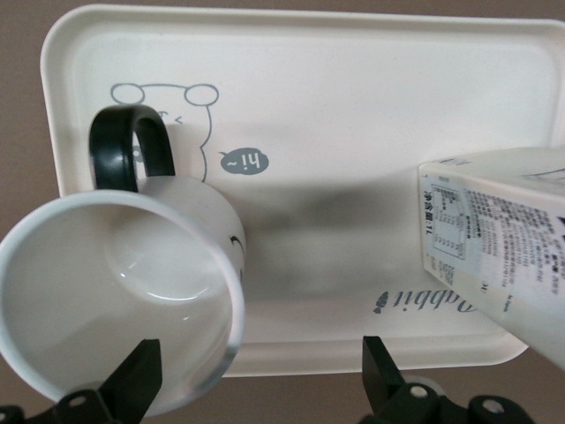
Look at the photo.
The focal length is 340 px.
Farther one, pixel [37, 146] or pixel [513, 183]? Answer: Pixel [37, 146].
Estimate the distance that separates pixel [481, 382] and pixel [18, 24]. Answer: ~374mm.
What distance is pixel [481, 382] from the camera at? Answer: ~254mm.
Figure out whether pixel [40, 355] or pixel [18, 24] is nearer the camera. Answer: Pixel [40, 355].
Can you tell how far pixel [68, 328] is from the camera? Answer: ~154mm.
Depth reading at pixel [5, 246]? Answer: ~119mm.
